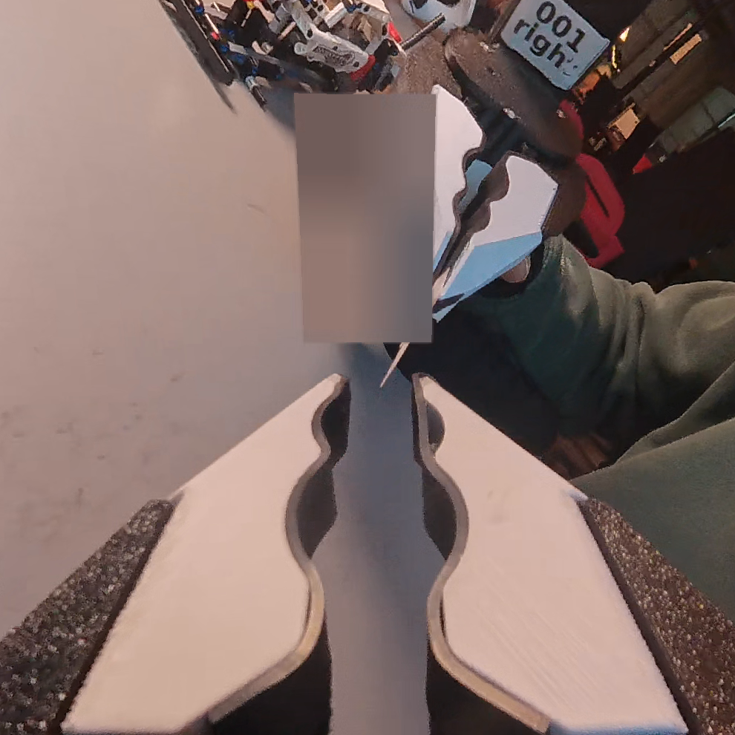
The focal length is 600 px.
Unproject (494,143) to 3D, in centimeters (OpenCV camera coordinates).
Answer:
(5.4, -9.0, 26.3)

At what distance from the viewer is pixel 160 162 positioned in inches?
12.71

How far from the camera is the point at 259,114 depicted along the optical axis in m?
0.444

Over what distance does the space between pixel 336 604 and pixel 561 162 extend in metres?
0.207

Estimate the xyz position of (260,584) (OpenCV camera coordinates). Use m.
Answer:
(-0.014, 0.030, 0.078)

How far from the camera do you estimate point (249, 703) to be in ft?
0.203

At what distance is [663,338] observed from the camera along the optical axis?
438mm

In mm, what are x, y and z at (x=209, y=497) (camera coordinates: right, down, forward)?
(-25, 22, 96)

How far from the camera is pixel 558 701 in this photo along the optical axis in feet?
0.200

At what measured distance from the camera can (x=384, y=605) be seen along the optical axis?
24.2 cm

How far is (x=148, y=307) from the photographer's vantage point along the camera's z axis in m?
0.254

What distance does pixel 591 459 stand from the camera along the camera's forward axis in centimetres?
48.3

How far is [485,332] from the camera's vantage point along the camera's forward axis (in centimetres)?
44.1
